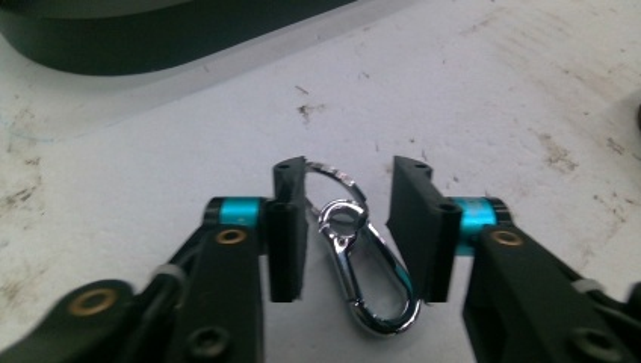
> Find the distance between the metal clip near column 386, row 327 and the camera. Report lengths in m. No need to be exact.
Approximately 0.10 meters.
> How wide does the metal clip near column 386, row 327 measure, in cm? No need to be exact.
About 2 centimeters.
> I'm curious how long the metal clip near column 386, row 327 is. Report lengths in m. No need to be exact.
My estimate is 0.05 meters.
